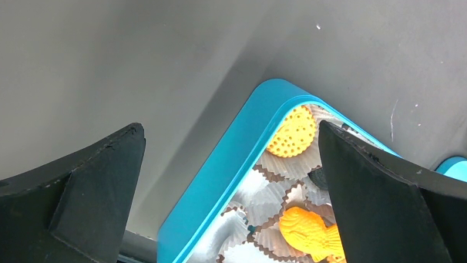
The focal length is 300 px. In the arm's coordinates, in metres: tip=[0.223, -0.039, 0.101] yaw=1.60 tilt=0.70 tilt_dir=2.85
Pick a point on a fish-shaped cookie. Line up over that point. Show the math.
Fish-shaped cookie: pixel (309, 229)
Going straight down, the gripper lands at: (202, 92)
Offset right in the image ≈ 0.085 m
Offset up in the image ≈ -0.121 m
Image right, in the arm's axes = (cos(yaw), sin(yaw)) = (cos(1.60), sin(1.60)) = (-0.029, 1.000)
Image up, in the arm's axes = (-sin(yaw), cos(yaw)) = (-1.000, -0.029)
Move = offset right × image right + offset up × image up = 0.085 × (-0.029, 1.000) + (-0.121) × (-1.000, -0.029) = (0.119, 0.089) m
Target = tip + move = (0.223, -0.039) + (0.119, 0.089) = (0.342, 0.050) m
Distance to move = √(0.119² + 0.089²) = 0.149 m
Lined up before moving (within 0.02 m)? 0.149 ≥ 0.02, so no
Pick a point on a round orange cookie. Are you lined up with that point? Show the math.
Round orange cookie: pixel (292, 133)
Going straight down, the gripper lands at: (202, 92)
Offset right in the image ≈ 0.070 m
Offset up in the image ≈ -0.035 m
Image right, in the arm's axes = (cos(yaw), sin(yaw)) = (cos(1.60), sin(1.60)) = (-0.029, 1.000)
Image up, in the arm's axes = (-sin(yaw), cos(yaw)) = (-1.000, -0.029)
Move = offset right × image right + offset up × image up = 0.070 × (-0.029, 1.000) + (-0.035) × (-1.000, -0.029) = (0.033, 0.071) m
Target = tip + move = (0.223, -0.039) + (0.033, 0.071) = (0.256, 0.032) m
Distance to move = √(0.033² + 0.071²) = 0.078 m
Lined up (within 0.02 m)? 0.078 ≥ 0.02, so no
